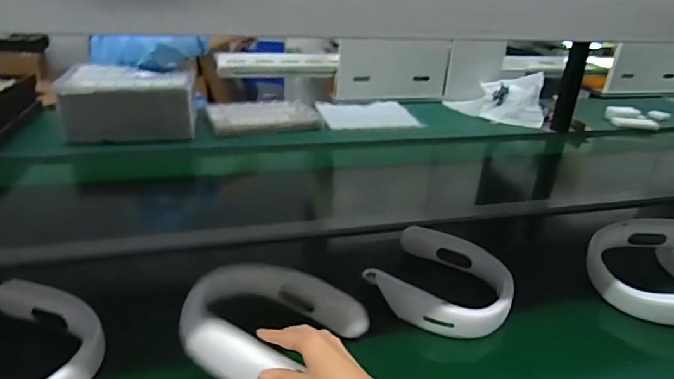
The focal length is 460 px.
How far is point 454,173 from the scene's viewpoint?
1850 millimetres

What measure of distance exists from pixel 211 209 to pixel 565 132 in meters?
1.187

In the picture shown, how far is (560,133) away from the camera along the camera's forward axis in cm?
145.5

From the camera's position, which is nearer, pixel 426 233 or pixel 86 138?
pixel 426 233

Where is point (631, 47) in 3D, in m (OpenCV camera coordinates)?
(1.155, -0.556, 1.807)

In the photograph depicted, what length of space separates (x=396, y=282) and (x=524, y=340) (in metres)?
0.429

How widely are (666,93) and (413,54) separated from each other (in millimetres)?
1267

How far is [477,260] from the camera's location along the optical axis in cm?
72.9

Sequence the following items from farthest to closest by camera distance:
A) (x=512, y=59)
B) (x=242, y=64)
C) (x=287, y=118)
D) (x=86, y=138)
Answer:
1. (x=512, y=59)
2. (x=242, y=64)
3. (x=287, y=118)
4. (x=86, y=138)

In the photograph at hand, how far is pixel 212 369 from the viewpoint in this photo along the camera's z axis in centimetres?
50.2

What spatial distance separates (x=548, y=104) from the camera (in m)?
1.611

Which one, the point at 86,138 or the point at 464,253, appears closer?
the point at 464,253

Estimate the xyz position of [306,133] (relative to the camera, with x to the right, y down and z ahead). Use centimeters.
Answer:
(-9.2, -16.7, 137.4)

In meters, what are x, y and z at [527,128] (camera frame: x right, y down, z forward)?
(0.628, -0.201, 1.513)

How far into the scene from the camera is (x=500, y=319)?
0.636 metres

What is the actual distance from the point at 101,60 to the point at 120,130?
364 mm

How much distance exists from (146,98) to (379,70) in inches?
31.28

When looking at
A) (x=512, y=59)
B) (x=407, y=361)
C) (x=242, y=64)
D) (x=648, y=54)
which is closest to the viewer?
(x=407, y=361)

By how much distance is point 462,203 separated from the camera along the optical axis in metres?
1.936

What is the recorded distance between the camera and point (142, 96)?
3.869 ft

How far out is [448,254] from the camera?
0.761m

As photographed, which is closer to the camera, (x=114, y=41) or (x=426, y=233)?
(x=426, y=233)

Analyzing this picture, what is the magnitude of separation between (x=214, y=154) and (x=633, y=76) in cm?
170.9
